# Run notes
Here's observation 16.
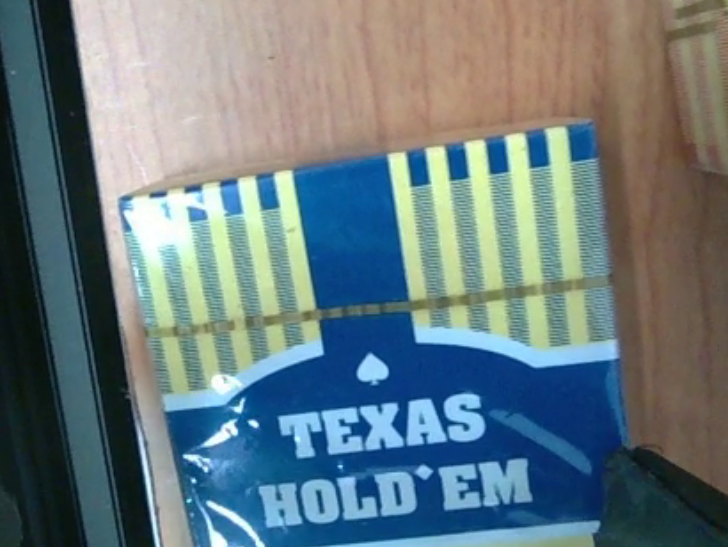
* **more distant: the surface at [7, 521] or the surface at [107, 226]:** The surface at [107, 226].
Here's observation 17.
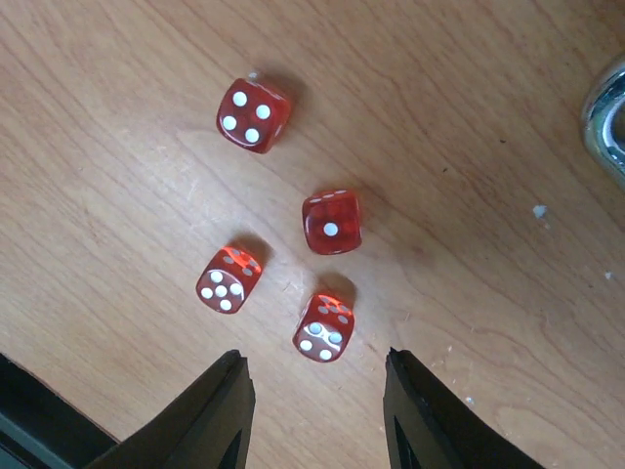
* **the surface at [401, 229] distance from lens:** 12 cm.
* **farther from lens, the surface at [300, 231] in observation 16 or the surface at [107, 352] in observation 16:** The surface at [107, 352] in observation 16.
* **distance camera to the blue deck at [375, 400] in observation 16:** 10 cm.
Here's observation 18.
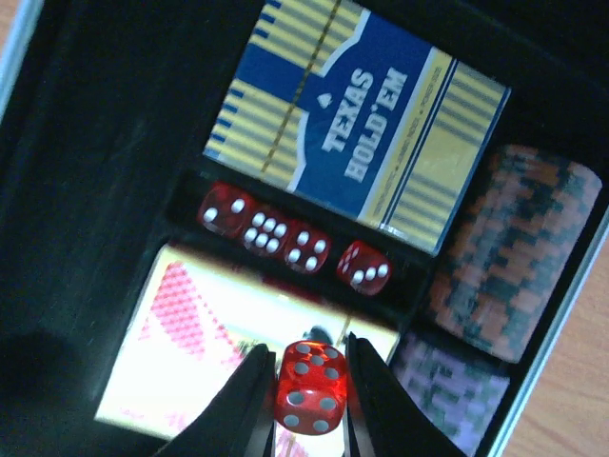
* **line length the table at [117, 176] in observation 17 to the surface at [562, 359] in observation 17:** 16 cm.
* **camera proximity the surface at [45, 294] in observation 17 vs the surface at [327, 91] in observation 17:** The surface at [327, 91] in observation 17.
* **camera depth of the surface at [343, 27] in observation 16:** 11 cm.
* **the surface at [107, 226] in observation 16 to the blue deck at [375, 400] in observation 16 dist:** 6 cm.
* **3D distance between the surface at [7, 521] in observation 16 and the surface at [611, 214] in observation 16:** 10 cm.
